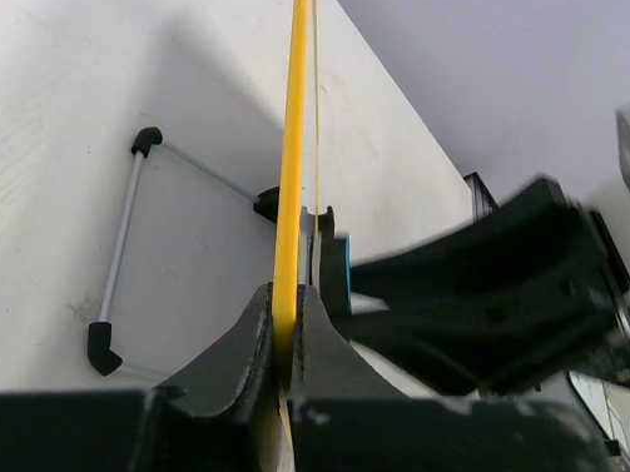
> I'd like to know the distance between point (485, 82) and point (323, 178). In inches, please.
18 inches
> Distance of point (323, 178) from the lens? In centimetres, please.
48 centimetres
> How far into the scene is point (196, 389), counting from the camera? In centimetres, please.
8 centimetres
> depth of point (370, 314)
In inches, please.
10 inches
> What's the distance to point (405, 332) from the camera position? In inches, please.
10 inches
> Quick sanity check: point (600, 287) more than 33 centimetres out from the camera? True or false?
False
